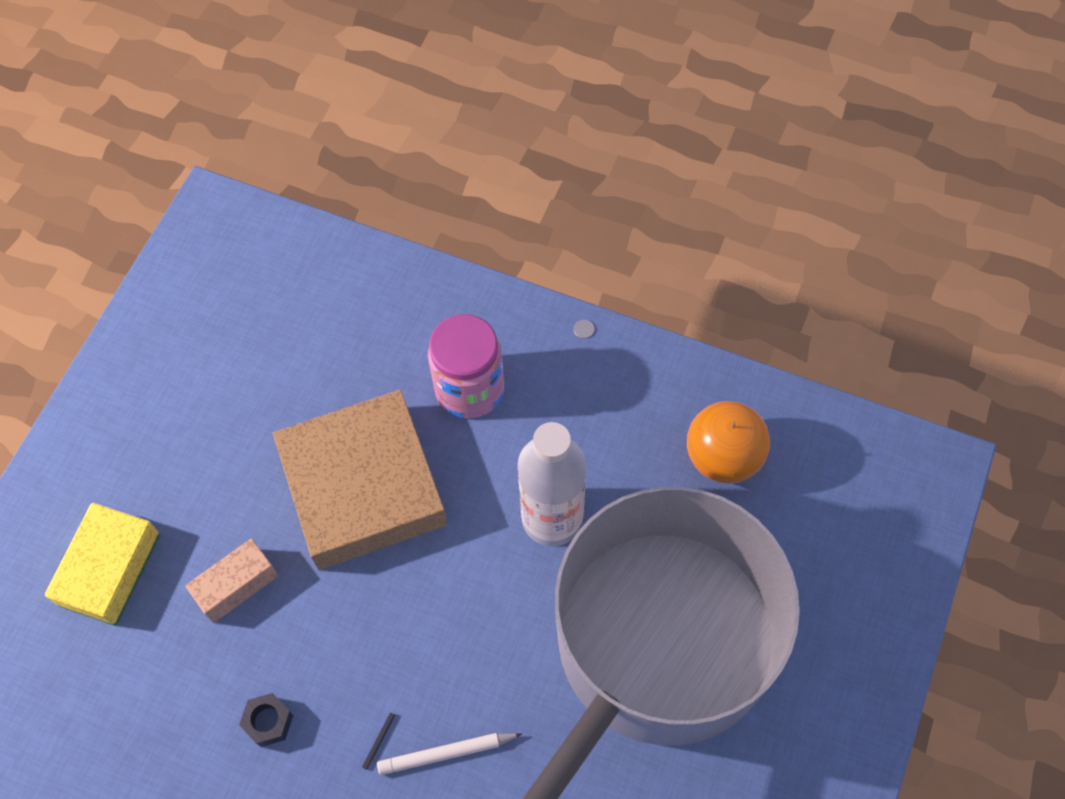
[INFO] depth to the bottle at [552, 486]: 42 in.
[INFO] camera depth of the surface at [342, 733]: 44 in.
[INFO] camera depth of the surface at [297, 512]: 46 in.
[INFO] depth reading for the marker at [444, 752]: 43 in.
